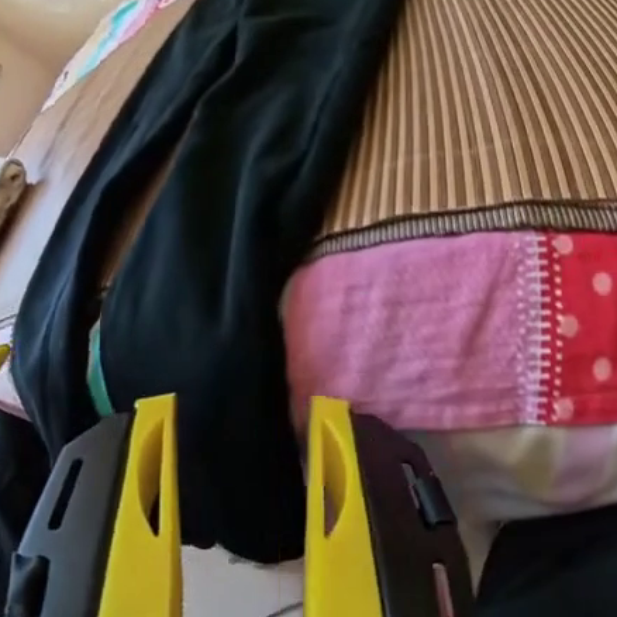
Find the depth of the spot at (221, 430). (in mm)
176
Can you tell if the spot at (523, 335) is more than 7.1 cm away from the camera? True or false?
true
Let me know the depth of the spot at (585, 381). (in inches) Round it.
5
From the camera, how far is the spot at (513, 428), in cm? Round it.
15
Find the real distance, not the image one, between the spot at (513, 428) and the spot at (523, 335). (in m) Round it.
0.04
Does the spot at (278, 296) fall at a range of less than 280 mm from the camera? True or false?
true
